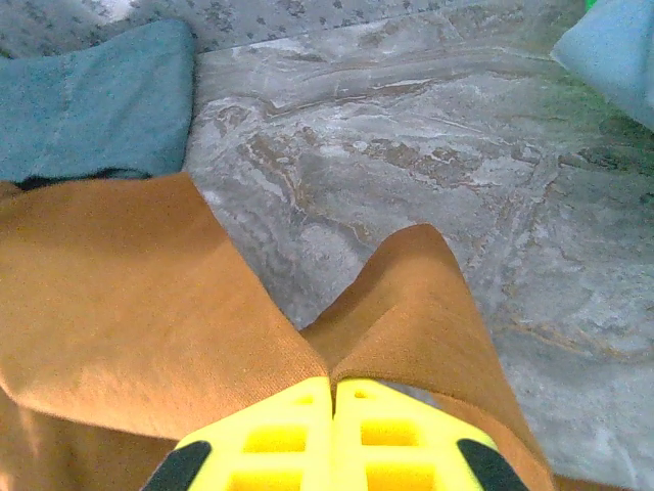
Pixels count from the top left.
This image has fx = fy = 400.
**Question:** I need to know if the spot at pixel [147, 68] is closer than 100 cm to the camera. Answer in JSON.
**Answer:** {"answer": true}

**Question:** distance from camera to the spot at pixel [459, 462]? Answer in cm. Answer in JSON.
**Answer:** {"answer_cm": 5.7}

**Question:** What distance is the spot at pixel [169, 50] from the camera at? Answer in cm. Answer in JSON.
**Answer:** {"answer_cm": 54.7}

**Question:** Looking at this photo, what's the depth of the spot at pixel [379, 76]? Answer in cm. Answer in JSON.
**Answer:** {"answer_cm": 47.0}

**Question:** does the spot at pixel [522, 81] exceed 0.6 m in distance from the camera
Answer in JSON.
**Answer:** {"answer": false}

